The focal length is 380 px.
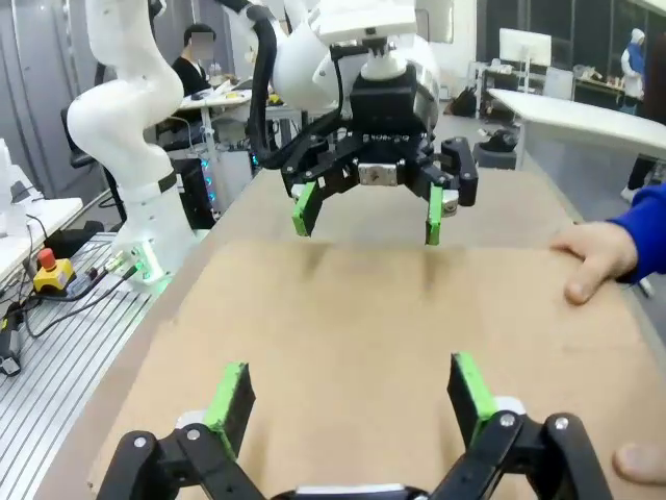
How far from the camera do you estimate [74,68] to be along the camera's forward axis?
2.170m

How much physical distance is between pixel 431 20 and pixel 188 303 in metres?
6.104

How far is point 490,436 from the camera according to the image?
8.7cm

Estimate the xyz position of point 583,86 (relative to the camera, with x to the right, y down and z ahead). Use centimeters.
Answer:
(444.4, -307.7, 513.1)

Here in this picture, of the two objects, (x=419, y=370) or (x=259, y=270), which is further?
(x=259, y=270)

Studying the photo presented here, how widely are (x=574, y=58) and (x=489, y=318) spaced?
24.146 ft

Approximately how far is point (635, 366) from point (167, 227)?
706 mm

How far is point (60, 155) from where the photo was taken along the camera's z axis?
250.5cm

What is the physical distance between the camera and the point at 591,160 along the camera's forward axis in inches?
135.23

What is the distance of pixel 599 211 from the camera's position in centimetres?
243.8

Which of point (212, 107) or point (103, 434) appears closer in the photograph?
point (103, 434)

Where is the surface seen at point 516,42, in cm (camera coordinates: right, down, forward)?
(250.4, -297.5, 410.1)

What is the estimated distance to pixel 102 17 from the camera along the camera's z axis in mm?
418

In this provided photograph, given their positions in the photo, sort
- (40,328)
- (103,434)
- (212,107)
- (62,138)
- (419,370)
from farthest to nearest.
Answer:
(62,138) > (212,107) > (40,328) > (103,434) > (419,370)

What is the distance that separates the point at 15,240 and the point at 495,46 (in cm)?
663.1

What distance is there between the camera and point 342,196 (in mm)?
645

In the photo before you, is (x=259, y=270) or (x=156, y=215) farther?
(x=156, y=215)

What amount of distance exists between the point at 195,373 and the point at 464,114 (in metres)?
4.790

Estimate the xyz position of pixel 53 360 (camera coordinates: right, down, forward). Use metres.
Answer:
(-0.501, 0.180, 0.524)

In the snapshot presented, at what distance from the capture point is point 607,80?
201.32 inches

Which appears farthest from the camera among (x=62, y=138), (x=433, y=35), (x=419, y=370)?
(x=433, y=35)

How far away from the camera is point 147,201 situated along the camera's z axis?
0.612 metres

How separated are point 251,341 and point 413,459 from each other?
126 millimetres
